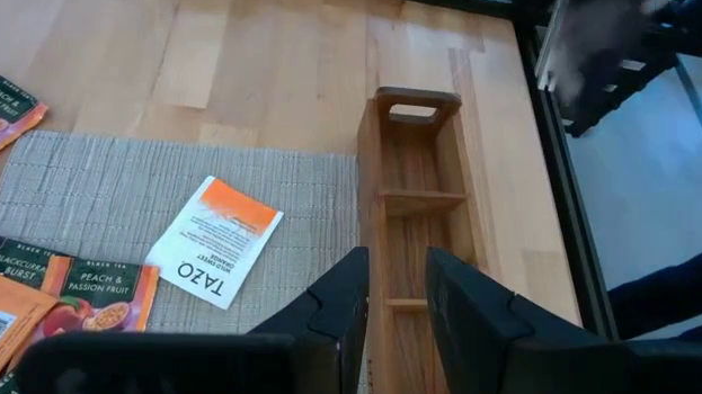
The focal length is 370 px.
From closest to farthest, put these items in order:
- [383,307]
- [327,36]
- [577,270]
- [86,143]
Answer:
[383,307], [86,143], [577,270], [327,36]

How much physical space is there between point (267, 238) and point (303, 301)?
0.211m

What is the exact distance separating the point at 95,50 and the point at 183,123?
0.108m

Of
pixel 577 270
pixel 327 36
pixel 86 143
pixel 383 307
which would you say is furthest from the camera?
pixel 327 36

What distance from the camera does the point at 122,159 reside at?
28.2 centimetres

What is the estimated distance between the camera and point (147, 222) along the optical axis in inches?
10.48

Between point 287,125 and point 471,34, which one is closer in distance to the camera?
point 287,125

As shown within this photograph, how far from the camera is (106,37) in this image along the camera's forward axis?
32.7 centimetres

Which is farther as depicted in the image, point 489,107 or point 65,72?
point 489,107

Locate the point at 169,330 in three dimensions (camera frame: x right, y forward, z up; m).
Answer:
(-0.120, 0.240, -0.088)

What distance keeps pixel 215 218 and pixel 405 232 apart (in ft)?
0.479

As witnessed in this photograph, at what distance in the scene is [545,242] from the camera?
326 mm

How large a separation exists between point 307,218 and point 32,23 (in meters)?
0.296

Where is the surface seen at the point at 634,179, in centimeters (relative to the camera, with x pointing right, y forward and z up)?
(111.7, 140.6, 6.9)

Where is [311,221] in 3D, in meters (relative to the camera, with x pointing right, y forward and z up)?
(-0.031, 0.291, -0.019)

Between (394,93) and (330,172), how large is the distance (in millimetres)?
84

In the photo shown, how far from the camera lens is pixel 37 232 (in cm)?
25.0

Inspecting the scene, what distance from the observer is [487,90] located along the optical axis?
0.390 meters

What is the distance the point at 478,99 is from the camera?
382mm

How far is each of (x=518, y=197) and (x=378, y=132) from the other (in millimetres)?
159

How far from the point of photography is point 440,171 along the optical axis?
31.2cm

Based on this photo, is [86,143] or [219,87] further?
[219,87]

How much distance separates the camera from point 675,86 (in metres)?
1.708
